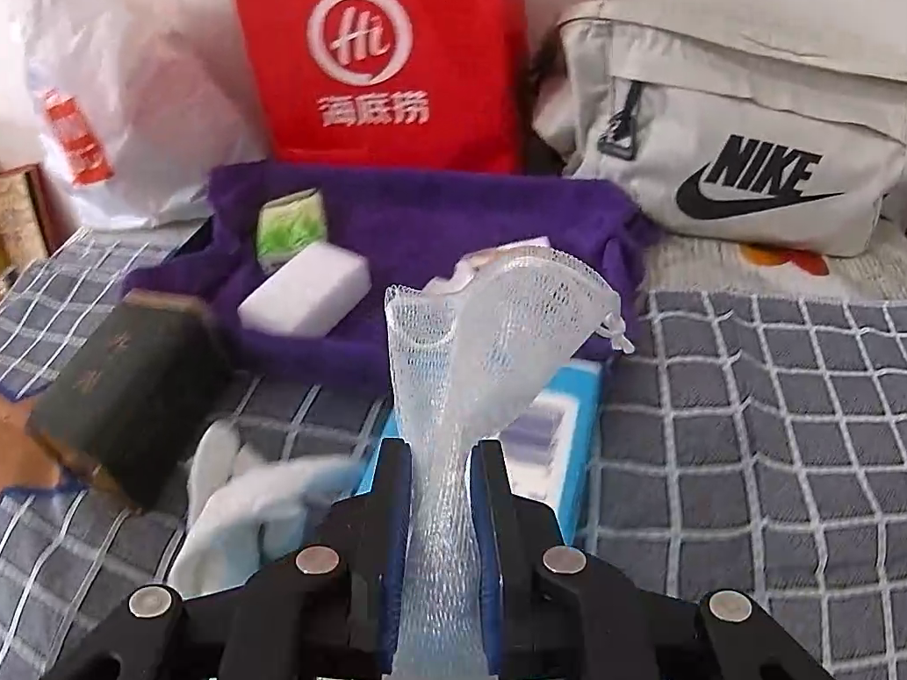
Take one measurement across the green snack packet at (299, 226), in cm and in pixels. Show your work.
True size ≈ 5.9 cm
Edges: (256, 242), (325, 217)
Apparent size = √((325 − 256)² + (242 − 217)²) = 73 px
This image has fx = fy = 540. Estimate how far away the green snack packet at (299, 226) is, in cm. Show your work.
Distance = focal length × true size / apparent size = 540 × 5.9 / 73 = 43.6 cm
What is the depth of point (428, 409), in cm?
13.3
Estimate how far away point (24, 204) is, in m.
0.71
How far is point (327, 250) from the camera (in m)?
0.38
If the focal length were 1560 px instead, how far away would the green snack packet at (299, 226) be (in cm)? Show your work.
Distance = focal length × true size / apparent size = 1560 × 5.9 / 73 = 126.1 cm
